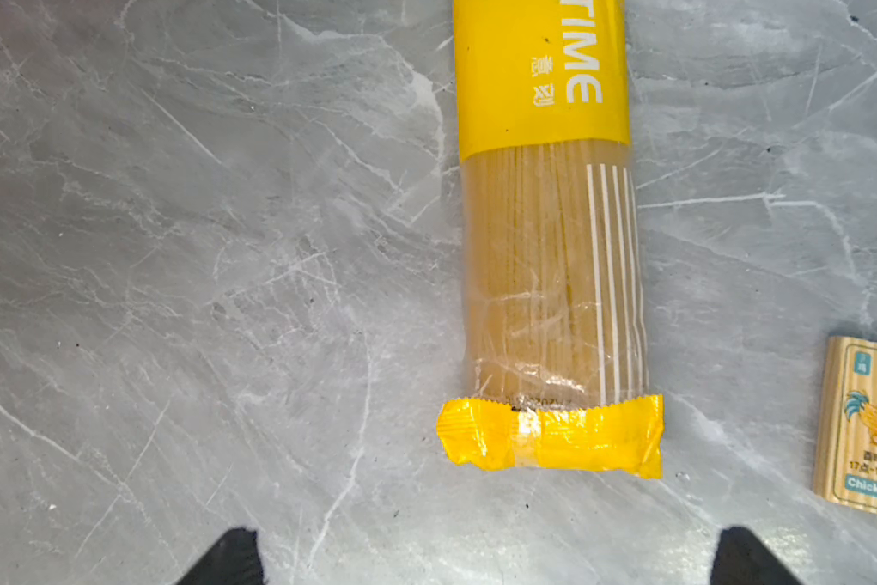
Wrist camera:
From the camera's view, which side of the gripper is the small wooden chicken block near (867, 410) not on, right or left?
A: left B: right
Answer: A
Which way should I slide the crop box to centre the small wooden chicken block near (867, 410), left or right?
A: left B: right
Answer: B
